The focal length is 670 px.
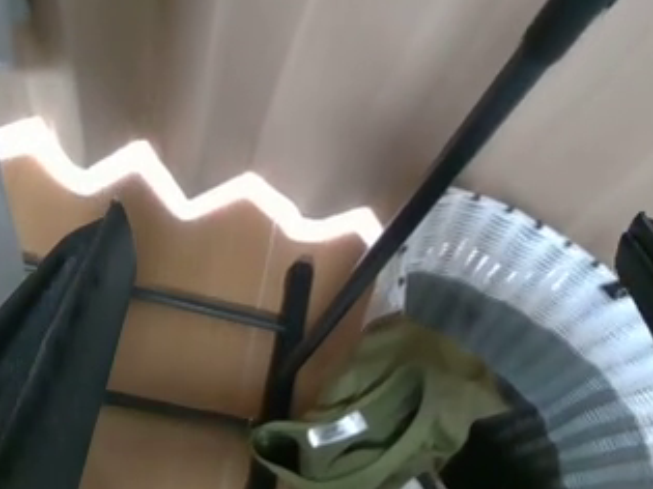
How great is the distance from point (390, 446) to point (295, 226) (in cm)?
62.3

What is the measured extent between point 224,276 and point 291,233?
13.1 cm

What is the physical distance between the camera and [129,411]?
3.043 ft

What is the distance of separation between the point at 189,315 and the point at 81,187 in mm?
258

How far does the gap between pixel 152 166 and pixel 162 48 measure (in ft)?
0.905

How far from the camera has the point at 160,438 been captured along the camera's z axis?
0.925 m

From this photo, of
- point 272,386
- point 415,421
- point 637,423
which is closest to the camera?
point 415,421

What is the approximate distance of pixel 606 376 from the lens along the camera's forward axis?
28.54 inches

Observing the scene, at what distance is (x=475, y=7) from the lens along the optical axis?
27.65 inches

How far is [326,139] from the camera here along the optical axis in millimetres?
929

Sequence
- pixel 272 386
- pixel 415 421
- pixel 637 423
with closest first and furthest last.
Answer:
pixel 415 421 < pixel 637 423 < pixel 272 386

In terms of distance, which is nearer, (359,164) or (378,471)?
(378,471)

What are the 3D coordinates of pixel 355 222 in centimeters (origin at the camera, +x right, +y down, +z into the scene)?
(4.9, -3.4, 109.5)

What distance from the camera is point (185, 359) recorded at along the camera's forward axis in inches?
38.36

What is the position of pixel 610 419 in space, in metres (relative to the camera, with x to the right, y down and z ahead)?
(0.321, 0.198, 0.744)

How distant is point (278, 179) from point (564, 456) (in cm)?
56.1

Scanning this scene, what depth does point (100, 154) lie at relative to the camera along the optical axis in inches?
40.36

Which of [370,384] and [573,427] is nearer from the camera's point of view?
[370,384]

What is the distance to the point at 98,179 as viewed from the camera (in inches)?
40.70

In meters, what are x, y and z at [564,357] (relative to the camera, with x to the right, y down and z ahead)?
(0.276, 0.131, 0.766)

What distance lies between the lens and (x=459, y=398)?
49.2 centimetres

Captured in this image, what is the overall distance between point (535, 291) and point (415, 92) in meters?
0.279
